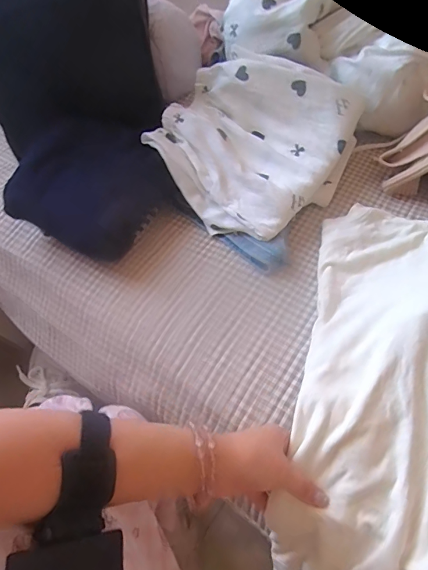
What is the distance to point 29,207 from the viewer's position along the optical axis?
1.838 feet

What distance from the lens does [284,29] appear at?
58.7 centimetres

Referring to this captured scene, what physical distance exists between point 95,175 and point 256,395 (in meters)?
0.38

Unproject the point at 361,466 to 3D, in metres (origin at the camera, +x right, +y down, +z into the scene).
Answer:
(0.132, 0.163, 0.365)

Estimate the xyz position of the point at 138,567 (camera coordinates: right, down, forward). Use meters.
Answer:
(-0.059, 0.221, 0.318)

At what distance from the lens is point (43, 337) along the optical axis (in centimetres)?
61.6

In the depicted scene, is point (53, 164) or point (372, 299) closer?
point (372, 299)

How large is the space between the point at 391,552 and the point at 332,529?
4.9 cm

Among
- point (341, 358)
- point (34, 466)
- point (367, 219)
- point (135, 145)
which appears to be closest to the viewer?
point (34, 466)

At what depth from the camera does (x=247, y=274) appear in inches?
20.79

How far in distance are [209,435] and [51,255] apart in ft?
1.26

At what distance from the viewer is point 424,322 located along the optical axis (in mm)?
403

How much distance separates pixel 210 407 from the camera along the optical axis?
1.482 ft

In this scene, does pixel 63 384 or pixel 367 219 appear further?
pixel 63 384

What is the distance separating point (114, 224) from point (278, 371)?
31.1 cm

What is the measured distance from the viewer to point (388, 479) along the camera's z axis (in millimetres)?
359

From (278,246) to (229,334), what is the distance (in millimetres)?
132

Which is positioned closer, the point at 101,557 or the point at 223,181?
the point at 101,557

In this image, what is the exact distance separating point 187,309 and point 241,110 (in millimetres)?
313

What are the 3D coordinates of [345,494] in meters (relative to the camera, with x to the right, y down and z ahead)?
(0.117, 0.186, 0.362)

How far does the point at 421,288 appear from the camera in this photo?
446mm

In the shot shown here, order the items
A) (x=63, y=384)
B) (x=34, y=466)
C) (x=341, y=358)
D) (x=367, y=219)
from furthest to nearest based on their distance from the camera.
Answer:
(x=63, y=384) → (x=367, y=219) → (x=341, y=358) → (x=34, y=466)

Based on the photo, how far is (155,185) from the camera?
1.951 ft
